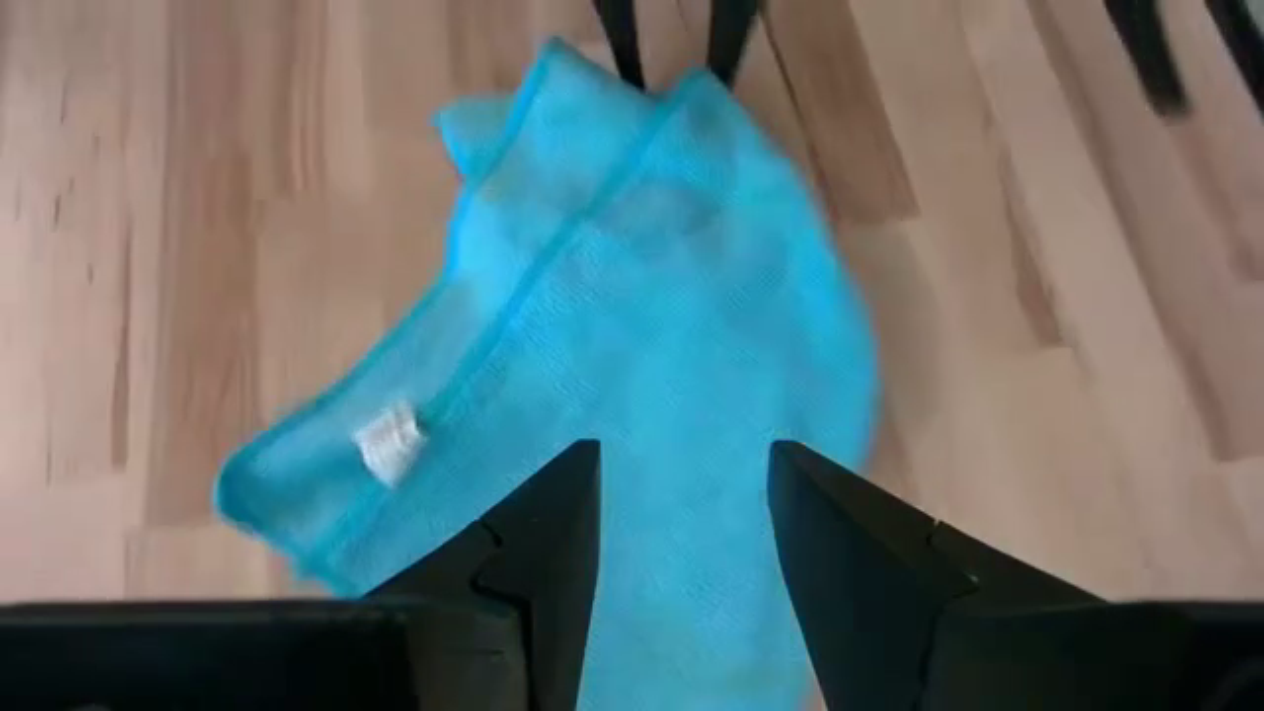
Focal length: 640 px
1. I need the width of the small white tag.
2.1 cm
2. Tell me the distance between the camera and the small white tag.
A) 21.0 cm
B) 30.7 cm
A
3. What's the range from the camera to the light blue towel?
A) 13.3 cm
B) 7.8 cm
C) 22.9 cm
C
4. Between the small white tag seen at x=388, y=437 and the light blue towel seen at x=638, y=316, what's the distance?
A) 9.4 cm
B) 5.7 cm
A
